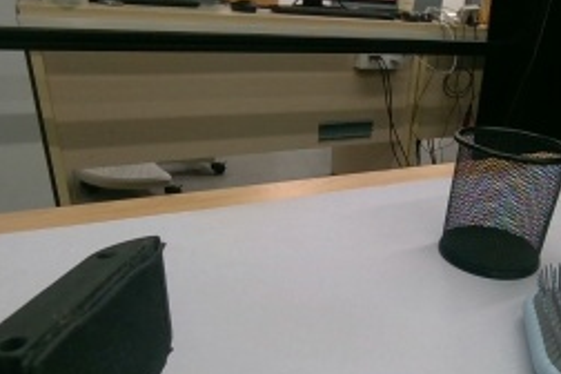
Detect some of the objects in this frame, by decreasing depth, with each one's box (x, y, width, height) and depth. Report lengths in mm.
1. white office chair: [76, 160, 149, 34], 1870 mm
2. white power strip: [354, 53, 51, 18], 1585 mm

